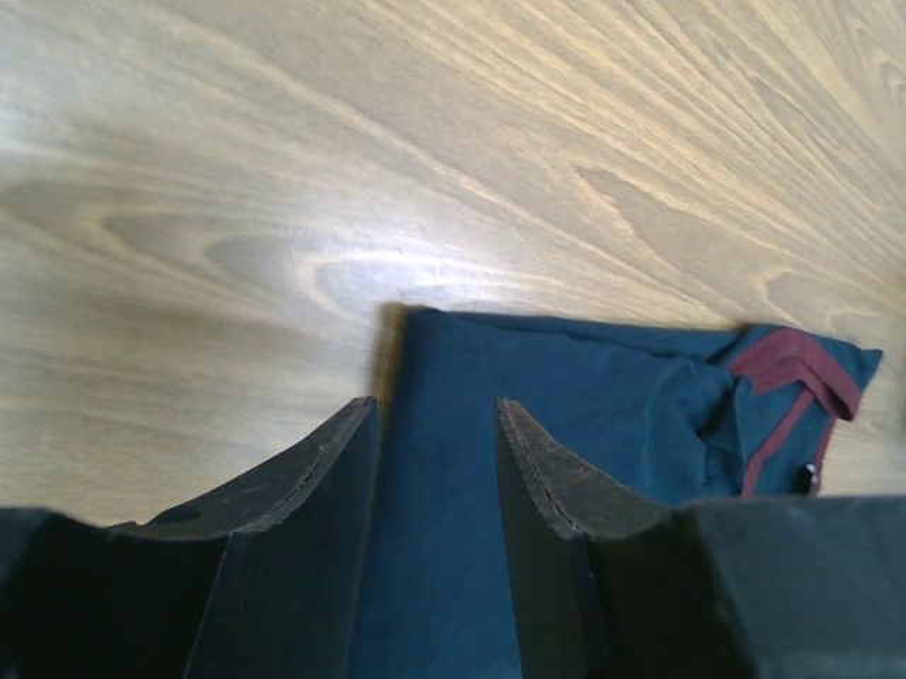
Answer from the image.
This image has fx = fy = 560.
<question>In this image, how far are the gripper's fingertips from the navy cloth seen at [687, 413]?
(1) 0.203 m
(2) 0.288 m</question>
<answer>(1) 0.203 m</answer>
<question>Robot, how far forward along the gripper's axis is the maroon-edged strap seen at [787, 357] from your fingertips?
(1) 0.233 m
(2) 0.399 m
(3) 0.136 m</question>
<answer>(3) 0.136 m</answer>
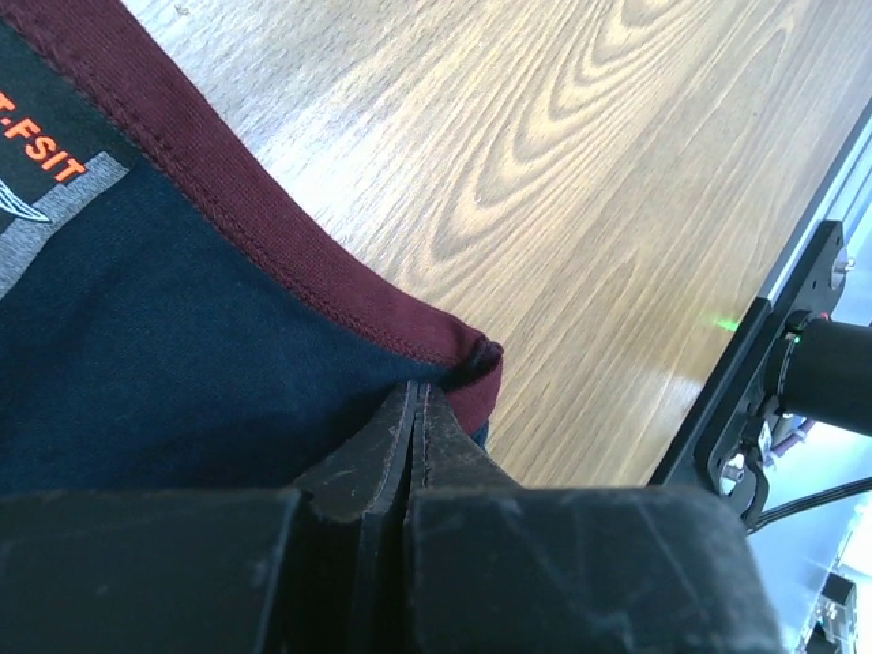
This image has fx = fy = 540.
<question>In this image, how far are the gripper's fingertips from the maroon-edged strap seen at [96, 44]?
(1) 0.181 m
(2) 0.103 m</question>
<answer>(2) 0.103 m</answer>
